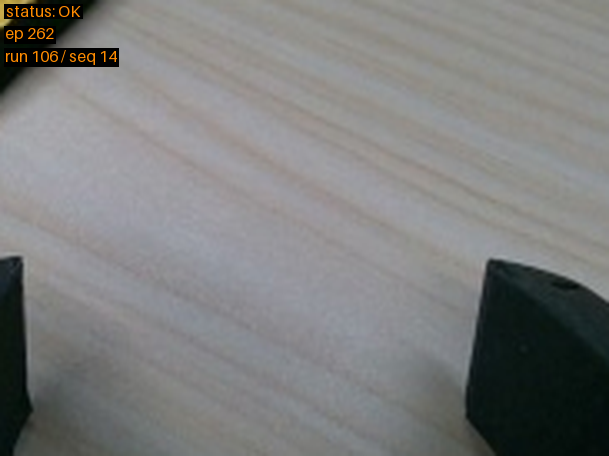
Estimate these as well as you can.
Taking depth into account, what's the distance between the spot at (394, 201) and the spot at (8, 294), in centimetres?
7.5

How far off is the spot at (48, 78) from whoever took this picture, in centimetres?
13.4

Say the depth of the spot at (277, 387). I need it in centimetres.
10.7

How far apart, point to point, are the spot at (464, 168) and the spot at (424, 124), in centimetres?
1.1

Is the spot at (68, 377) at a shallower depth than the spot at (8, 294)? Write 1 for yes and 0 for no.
0

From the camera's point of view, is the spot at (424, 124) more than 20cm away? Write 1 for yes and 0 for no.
0

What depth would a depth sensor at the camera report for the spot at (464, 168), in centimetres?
13.5

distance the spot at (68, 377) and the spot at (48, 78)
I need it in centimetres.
6.2

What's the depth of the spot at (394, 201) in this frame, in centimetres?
12.9

